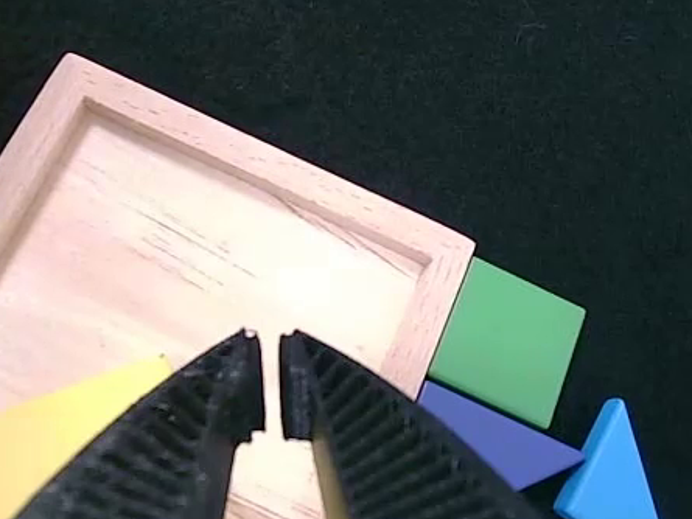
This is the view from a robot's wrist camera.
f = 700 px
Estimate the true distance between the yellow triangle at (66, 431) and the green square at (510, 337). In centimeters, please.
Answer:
Best guess: 11.3 cm.
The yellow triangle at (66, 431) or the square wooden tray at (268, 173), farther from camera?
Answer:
The square wooden tray lies farther out.
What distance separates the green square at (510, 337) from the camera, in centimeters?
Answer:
I'd estimate 18.8 cm.
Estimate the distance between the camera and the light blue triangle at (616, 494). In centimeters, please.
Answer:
Maybe 18.4 cm.
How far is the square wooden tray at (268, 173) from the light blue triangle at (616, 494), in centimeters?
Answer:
Around 12.3 cm.
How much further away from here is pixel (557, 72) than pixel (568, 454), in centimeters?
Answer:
Roughly 3.8 cm farther from the camera.
